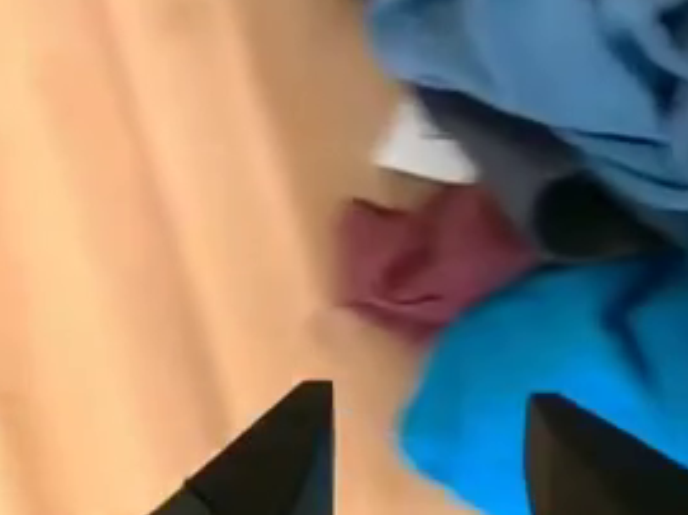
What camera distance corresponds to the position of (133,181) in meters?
0.350

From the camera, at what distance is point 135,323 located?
13.84 inches

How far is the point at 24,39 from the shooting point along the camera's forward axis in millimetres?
354

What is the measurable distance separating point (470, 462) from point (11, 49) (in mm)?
256

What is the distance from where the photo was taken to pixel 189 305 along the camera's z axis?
34.8 cm

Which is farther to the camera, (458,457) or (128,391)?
(128,391)

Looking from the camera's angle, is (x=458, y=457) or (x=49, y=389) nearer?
(x=458, y=457)

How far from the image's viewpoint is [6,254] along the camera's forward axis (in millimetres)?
358

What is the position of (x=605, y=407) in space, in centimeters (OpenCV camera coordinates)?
(8.2, 4.7, 25.4)

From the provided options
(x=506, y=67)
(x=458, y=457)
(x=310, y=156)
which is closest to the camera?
(x=506, y=67)

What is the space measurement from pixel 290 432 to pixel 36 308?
0.298 m

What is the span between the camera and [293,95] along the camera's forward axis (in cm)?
34.0

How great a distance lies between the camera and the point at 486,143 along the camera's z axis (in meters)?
0.250

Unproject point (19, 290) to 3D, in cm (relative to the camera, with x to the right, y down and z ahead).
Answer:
(-14.1, 1.5, 35.8)

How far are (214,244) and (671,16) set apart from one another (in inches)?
7.81

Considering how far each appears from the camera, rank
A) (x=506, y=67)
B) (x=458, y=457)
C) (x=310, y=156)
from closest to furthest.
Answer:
(x=506, y=67)
(x=458, y=457)
(x=310, y=156)

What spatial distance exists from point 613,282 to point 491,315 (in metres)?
0.040

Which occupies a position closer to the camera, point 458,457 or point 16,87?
point 458,457

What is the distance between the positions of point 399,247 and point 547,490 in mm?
218

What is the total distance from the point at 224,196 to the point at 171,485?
0.415ft

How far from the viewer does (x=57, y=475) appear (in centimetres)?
35.9

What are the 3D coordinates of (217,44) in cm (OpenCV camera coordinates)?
(-5.2, -8.8, 34.3)

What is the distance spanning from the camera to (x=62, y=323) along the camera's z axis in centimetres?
35.6
